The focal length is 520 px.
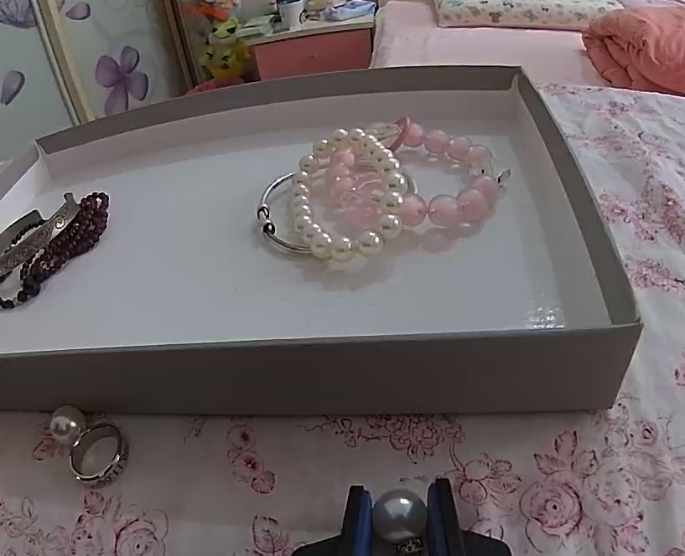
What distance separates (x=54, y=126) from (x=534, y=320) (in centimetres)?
160.8

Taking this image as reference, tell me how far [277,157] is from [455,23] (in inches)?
59.98

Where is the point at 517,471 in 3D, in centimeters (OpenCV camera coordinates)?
(4.5, 5.0, 12.2)

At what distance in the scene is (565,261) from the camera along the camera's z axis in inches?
6.81

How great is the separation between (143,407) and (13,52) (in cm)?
150.5

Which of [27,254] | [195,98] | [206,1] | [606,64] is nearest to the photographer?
[27,254]

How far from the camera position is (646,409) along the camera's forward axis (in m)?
0.128

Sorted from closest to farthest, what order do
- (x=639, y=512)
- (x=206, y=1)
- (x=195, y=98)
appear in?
1. (x=639, y=512)
2. (x=195, y=98)
3. (x=206, y=1)

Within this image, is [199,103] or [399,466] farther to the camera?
[199,103]

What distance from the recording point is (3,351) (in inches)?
7.80

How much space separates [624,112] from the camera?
28.7 cm

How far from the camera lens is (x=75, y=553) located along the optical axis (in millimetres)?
122

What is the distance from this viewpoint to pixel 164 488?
135 mm

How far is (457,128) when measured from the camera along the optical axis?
26.9 centimetres

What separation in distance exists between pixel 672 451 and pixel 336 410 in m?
0.096

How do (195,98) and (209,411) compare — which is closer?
(209,411)

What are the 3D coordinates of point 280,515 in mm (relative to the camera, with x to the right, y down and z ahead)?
(-17, 61, 124)

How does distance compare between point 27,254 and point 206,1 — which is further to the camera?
point 206,1

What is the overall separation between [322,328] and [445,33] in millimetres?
1557

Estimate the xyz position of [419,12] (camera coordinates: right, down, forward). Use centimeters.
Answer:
(25.2, -99.7, 172.2)

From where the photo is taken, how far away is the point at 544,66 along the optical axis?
3.932ft

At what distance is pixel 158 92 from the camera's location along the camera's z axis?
1.965 metres

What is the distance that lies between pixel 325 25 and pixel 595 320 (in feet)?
6.168
